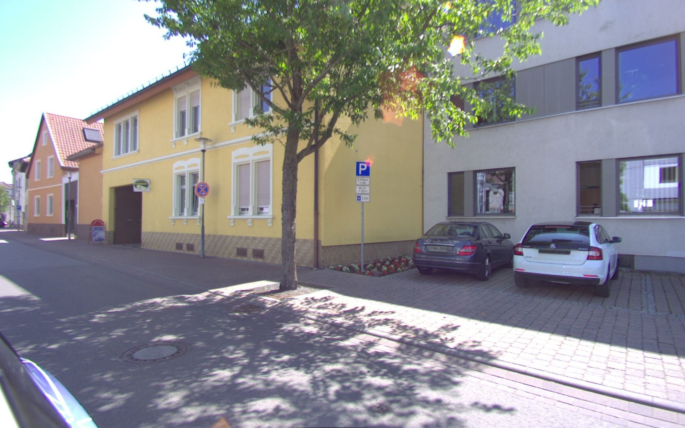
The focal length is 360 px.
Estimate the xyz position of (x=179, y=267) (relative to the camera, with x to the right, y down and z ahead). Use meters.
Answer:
(-4.75, 1.61, 10.72)

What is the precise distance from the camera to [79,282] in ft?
27.3

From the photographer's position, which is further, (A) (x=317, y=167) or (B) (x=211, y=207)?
(B) (x=211, y=207)

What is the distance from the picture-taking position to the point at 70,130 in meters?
30.5

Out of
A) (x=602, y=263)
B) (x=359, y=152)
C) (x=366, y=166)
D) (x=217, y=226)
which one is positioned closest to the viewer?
(x=602, y=263)

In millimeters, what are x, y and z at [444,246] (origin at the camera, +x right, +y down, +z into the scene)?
(2548, 781, 8434)

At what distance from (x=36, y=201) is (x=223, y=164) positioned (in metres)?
29.1

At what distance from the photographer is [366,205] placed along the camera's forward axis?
11.7 metres

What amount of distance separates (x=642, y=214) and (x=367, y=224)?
7871mm

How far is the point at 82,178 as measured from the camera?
926 inches

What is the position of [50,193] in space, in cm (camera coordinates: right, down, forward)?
(-2354, -157, 2924)

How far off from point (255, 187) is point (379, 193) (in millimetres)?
4306

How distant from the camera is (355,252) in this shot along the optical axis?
11.4m

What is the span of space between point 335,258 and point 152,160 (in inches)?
453

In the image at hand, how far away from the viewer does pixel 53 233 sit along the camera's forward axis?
2843 centimetres

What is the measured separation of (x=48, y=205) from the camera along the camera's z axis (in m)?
29.6

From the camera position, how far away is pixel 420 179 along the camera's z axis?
14500mm

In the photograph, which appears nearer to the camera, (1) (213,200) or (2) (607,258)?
(2) (607,258)

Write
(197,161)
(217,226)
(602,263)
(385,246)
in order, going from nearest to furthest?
(602,263) < (385,246) < (217,226) < (197,161)

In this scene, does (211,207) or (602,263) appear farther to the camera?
(211,207)

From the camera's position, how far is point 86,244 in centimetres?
2015

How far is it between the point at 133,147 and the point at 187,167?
6141 mm

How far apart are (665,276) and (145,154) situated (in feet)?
66.3
